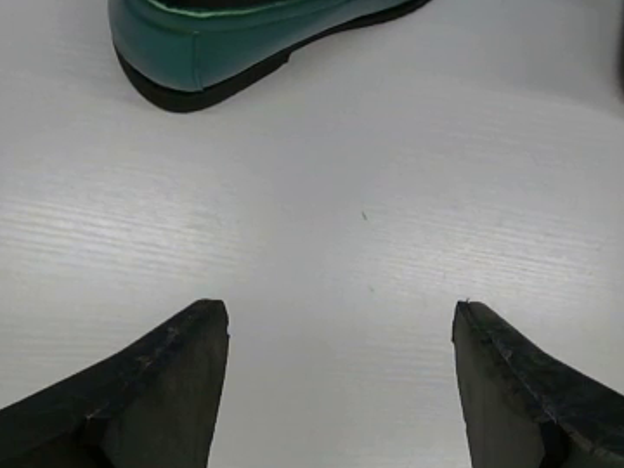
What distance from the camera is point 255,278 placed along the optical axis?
39.6 cm

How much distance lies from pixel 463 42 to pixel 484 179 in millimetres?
88

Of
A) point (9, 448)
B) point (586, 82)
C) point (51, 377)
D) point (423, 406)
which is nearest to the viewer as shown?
point (9, 448)

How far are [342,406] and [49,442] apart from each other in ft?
1.100

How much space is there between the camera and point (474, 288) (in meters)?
0.415

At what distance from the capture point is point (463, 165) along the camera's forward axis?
419 millimetres

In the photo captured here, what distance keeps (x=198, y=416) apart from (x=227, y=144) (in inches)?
11.24

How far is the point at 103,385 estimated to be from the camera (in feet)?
0.318

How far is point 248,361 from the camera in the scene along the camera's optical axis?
0.392 metres

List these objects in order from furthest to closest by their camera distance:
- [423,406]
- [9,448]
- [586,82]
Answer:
1. [586,82]
2. [423,406]
3. [9,448]

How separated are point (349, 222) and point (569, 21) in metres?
0.202

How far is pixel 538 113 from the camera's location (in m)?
0.430

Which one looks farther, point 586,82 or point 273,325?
point 586,82

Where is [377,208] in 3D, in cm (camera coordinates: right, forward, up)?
(4.0, 40.9, 1.5)

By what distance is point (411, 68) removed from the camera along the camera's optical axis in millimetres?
418

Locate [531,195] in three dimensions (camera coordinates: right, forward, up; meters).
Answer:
(0.141, 0.425, 0.025)

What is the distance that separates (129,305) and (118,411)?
1.006ft

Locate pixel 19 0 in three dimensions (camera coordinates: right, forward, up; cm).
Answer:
(-16.1, 38.7, 12.9)

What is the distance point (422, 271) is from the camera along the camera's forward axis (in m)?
0.410

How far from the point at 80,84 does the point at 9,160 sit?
2.23 inches

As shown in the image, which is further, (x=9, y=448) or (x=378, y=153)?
(x=378, y=153)

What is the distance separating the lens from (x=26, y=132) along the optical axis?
0.382 metres
